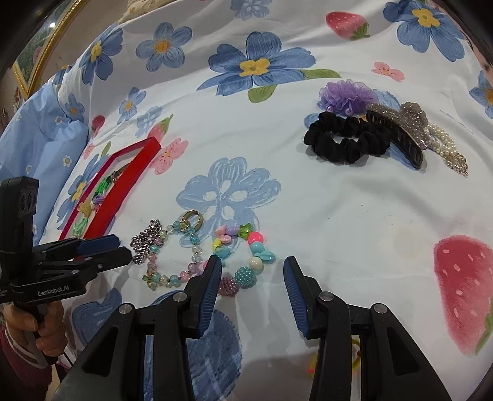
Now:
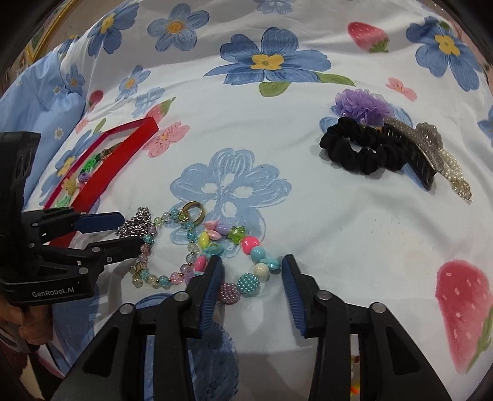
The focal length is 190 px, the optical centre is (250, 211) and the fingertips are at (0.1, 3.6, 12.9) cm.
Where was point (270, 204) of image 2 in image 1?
[263, 204]
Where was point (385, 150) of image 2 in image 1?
[365, 138]
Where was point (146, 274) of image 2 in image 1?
[158, 277]
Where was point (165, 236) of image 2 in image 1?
[174, 242]
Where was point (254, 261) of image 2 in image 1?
[251, 256]
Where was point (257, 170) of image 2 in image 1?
[249, 175]
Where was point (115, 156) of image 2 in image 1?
[124, 176]
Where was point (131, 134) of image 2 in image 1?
[137, 155]
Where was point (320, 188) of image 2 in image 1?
[307, 183]
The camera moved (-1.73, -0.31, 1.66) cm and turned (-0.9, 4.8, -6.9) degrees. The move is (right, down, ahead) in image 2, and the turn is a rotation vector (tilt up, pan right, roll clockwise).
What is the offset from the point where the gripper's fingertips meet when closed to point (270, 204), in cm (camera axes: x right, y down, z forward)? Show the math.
Same point in image 1: (263, 204)
Lens distortion: small
Corrected for the turn = (263, 204) rotated by (0.9, -4.8, 6.9) degrees = (248, 202)
Disparity in x = 248 - 270 = -22 px
Pixels from centre = 248 - 250 = -2 px
Depth = (focal length · move right - pixels from centre · move ahead) / disparity = (190 · (-1.73) - (-2) · 1.66) / (-22) = (-328.7 - (-3.32)) / (-22) = -325.38 / (-22) = 14.8 cm
Right of the camera = (x - centre x) · depth / focal length = (270 - 250) · 14.8 / 190 = 1.6 cm
Down from the camera = (y - centre y) · depth / focal length = (204 - 211) · 14.8 / 190 = -0.5 cm
From the fingertips = (right, down, depth) - fingertips = (1.6, -0.5, 14.8) - (0.1, 3.6, 12.9) = (1.5, -4.1, 1.9) cm
Between the fingers? no
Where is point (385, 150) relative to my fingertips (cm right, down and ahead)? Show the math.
Same point in image 1: (365, 138)
Lens distortion: too large to triangulate
Depth ≈ 12.7 cm
Right of the camera ≈ 11.6 cm
Down from the camera ≈ -5.2 cm
From the fingertips = (right, down, depth) - fingertips = (11.6, -5.2, 12.7) - (0.1, 3.6, 12.9) = (11.5, -8.8, -0.2) cm
Between the fingers? no
